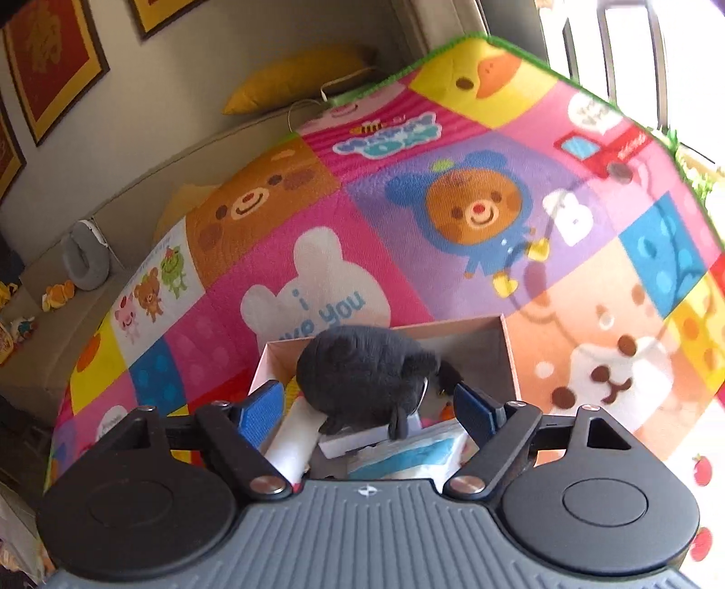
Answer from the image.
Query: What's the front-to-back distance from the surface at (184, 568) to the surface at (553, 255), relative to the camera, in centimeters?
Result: Close to 23.1 cm.
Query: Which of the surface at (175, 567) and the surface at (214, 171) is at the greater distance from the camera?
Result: Looks like the surface at (214, 171).
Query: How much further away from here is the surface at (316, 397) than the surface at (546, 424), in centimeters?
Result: The gap is 12.8 cm.
